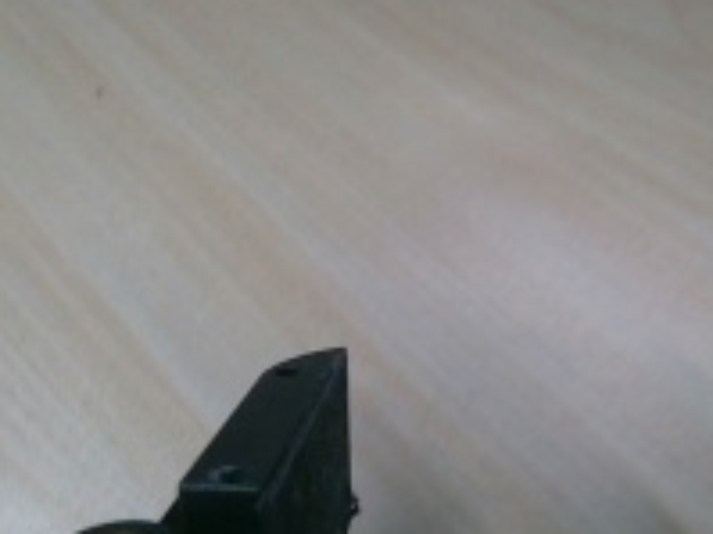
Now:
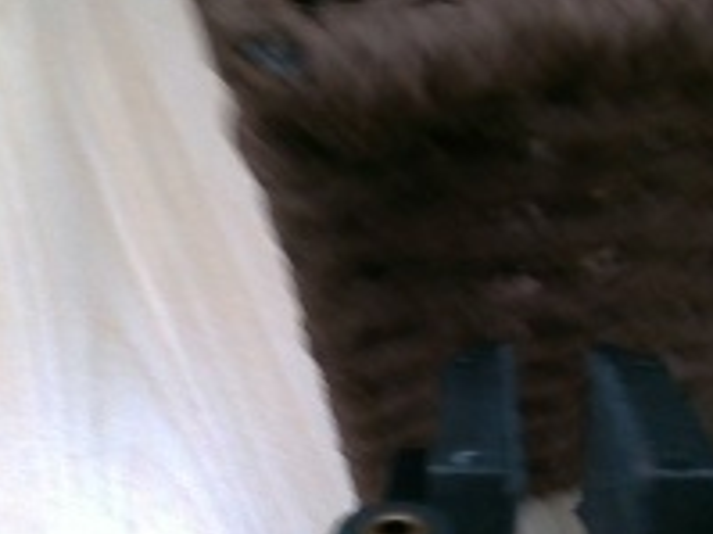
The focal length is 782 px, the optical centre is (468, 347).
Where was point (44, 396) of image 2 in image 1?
out of view
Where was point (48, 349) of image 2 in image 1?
out of view
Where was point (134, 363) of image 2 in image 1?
out of view
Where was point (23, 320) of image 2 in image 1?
out of view
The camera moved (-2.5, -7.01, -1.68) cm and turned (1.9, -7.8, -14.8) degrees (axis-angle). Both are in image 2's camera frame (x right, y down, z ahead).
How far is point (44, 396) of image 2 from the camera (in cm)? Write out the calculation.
Same point in image 1: out of view, so can't triangulate
Depth by eye ≈ 18.5 cm
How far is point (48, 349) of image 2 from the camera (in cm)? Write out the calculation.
Same point in image 1: out of view, so can't triangulate
Depth by eye ≈ 19.3 cm
